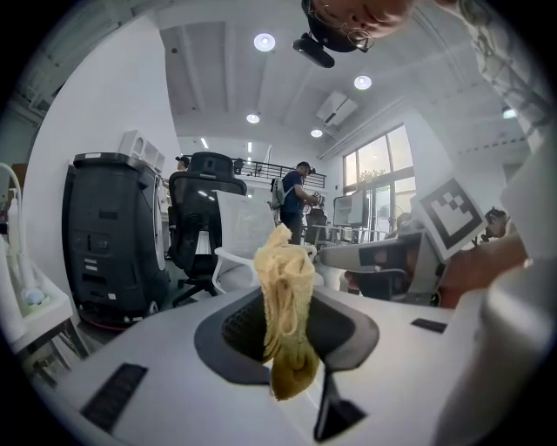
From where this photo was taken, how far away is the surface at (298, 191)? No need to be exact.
The camera is 157 cm from the surface at (298, 191).
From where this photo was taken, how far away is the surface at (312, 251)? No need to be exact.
The camera is 86 cm from the surface at (312, 251).
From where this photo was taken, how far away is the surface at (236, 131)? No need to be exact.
The camera is 503 cm from the surface at (236, 131).
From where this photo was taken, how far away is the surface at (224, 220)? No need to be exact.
The camera is 65 cm from the surface at (224, 220).
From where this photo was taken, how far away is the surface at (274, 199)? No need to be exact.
The camera is 168 cm from the surface at (274, 199).
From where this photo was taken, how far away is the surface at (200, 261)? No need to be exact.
The camera is 77 cm from the surface at (200, 261).
